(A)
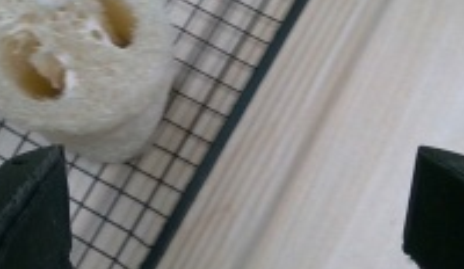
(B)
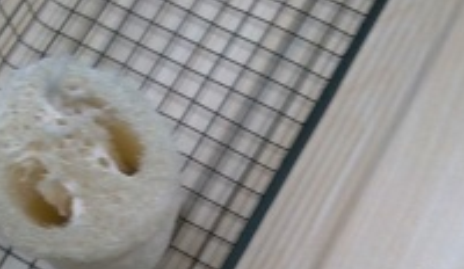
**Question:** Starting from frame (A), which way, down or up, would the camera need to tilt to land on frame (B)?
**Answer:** up

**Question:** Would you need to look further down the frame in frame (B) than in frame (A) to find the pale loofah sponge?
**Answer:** yes

